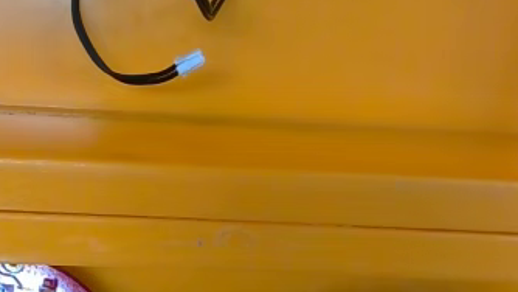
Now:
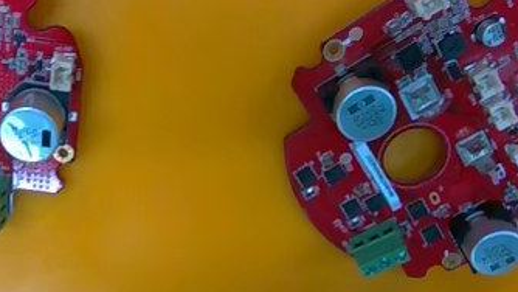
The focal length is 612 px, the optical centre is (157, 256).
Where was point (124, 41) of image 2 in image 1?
out of view
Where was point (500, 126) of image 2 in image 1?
out of view
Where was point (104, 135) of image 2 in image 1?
out of view
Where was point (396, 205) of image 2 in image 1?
out of view
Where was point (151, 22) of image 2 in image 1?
out of view
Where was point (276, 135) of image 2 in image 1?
out of view
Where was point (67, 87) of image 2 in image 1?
out of view
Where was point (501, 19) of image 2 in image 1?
out of view
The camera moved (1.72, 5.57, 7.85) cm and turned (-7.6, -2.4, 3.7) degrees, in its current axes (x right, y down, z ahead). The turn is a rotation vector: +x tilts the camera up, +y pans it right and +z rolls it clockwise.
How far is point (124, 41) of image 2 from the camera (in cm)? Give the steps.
Same point in image 1: out of view, so can't triangulate
Depth ≈ 17.5 cm
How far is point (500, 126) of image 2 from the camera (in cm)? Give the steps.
Same point in image 1: out of view, so can't triangulate
Depth ≈ 17.2 cm
